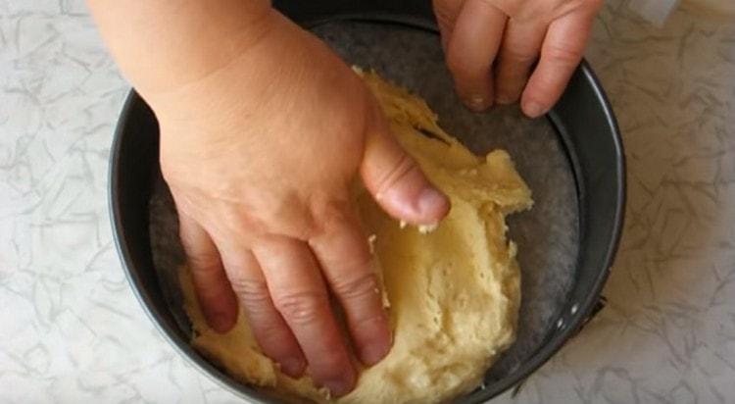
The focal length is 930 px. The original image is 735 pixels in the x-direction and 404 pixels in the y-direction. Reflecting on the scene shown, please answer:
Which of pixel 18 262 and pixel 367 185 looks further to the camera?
pixel 18 262

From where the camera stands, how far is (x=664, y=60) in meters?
0.72

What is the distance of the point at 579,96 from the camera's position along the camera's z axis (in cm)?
64

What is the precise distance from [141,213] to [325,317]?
0.53 feet

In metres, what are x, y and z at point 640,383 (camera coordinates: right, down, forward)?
(0.19, 0.13, 0.65)

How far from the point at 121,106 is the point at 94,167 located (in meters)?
0.05

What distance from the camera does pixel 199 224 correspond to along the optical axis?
0.56 m

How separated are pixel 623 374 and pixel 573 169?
149mm

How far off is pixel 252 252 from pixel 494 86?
0.23 m

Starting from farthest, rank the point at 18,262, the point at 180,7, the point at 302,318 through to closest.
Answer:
the point at 18,262
the point at 302,318
the point at 180,7

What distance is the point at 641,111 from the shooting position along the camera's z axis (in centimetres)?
71

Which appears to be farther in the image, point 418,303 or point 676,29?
point 676,29

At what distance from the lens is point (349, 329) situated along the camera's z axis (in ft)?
1.91

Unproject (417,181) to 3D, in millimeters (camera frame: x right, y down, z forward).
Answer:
(28, -11, 520)

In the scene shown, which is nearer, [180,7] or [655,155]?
[180,7]

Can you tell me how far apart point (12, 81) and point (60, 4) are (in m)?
0.07

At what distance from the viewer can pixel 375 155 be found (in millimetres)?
517

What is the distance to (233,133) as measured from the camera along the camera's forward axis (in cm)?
48

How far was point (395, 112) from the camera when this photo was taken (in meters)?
0.65

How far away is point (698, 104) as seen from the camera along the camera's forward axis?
71cm

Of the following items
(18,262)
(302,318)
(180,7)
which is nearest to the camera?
(180,7)

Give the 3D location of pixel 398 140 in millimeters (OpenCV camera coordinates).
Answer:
(20, -39, 588)

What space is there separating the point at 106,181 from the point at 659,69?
17.0 inches
